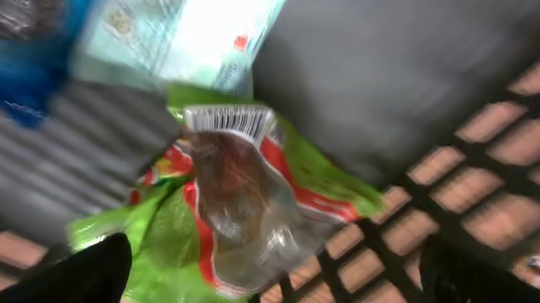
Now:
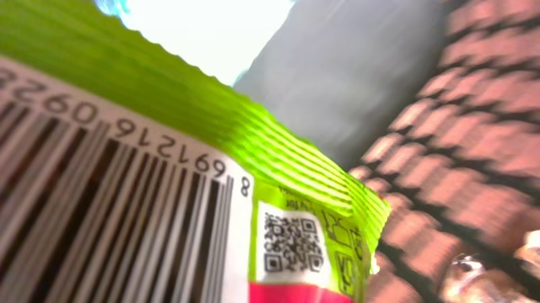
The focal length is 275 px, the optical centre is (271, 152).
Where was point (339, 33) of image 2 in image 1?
out of view
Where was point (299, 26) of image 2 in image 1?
out of view
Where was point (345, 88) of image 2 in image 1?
[430, 30]
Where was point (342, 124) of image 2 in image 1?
[416, 84]
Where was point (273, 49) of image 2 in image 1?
out of view
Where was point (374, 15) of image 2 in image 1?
out of view
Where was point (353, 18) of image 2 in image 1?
out of view
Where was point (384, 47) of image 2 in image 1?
out of view
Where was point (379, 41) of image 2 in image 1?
out of view
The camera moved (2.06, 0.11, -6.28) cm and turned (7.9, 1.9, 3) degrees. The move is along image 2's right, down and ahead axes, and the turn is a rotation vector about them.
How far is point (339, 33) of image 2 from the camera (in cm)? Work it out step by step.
In image 1: out of view, so can't triangulate
Depth ≈ 21.7 cm
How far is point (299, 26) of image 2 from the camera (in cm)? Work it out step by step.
In image 1: out of view, so can't triangulate
Depth ≈ 21.1 cm
